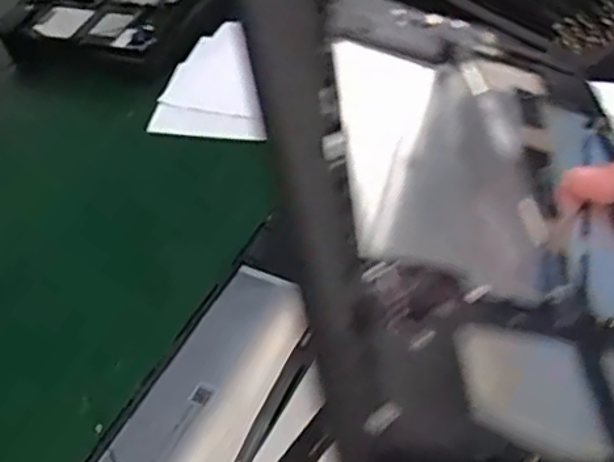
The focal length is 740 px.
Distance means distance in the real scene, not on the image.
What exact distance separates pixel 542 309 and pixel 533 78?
0.16 m

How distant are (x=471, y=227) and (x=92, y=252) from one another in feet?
0.92

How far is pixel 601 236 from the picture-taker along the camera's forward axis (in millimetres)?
279

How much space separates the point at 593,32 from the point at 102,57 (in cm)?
35.6

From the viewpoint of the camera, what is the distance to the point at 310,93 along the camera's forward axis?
0.929ft

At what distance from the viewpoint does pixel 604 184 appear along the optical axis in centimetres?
29.6

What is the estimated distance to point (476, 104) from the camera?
299 mm

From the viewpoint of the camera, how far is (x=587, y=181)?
0.973 ft

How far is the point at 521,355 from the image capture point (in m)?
0.22

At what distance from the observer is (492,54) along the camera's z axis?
1.167ft

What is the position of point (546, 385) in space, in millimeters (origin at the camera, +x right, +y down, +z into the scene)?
(72, 46, 217)

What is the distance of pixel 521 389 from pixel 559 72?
0.21 m

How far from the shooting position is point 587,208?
29.3 cm

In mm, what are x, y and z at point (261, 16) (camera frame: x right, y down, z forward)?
(-19, -92, 315)

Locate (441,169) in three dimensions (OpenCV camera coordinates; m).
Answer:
(0.052, -0.023, 0.281)

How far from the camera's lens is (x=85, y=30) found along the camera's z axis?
57.5cm

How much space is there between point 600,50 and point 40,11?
430mm

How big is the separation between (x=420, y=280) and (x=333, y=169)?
0.05 metres
